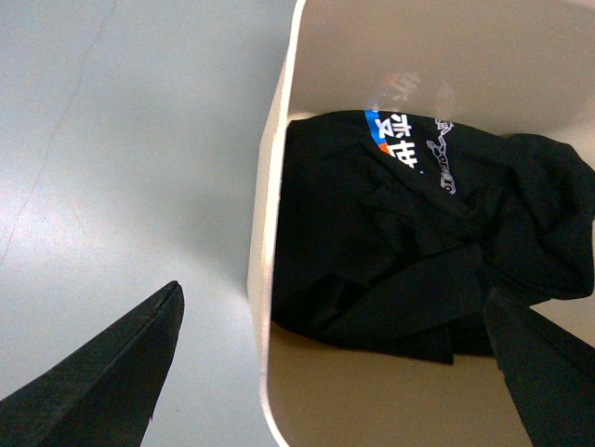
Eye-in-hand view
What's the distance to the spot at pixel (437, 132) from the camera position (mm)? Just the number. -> 355
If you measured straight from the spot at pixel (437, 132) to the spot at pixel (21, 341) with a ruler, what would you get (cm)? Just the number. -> 43.0
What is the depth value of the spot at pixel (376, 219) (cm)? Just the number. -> 35.3
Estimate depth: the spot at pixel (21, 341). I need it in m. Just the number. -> 0.332
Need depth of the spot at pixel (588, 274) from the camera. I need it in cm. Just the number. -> 36.2
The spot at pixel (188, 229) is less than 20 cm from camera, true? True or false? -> false
